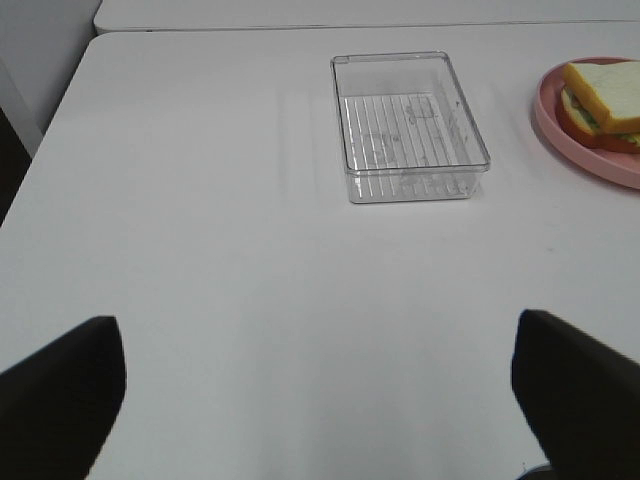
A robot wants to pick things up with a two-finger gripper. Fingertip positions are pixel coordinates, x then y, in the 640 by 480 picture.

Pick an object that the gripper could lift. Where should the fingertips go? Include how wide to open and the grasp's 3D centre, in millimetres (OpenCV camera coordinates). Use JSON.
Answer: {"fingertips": [[320, 144], [362, 140]], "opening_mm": 46, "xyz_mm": [26, -81, 530]}

